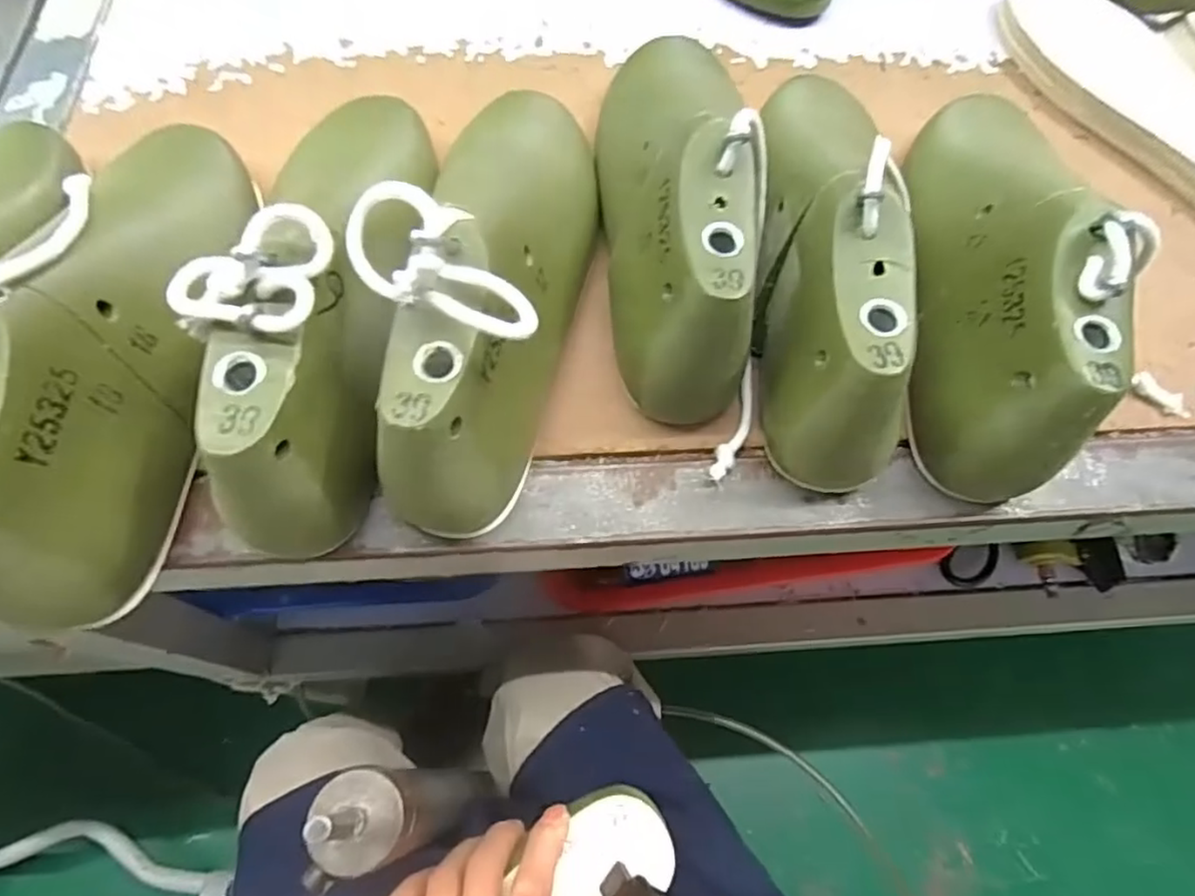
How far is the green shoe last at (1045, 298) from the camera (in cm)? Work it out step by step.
Edge pixels: (997, 95), (1007, 502)
Physical span ≈ 19.4 cm
Span in the image = √((1007 − 997)² + (502 − 95)²) = 407 px
Focal length ≈ 660 px
Depth = focal length × physical span ÷ span in the image = 660 × 19.4 ÷ 407 = 31.5 cm
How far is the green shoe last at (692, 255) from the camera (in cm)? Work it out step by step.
Edge pixels: (680, 36), (680, 425)
Physical span ≈ 19.3 cm
Span in the image = 425 − 36 = 389 px
Depth = focal length × physical span ÷ span in the image = 660 × 19.3 ÷ 389 = 32.7 cm
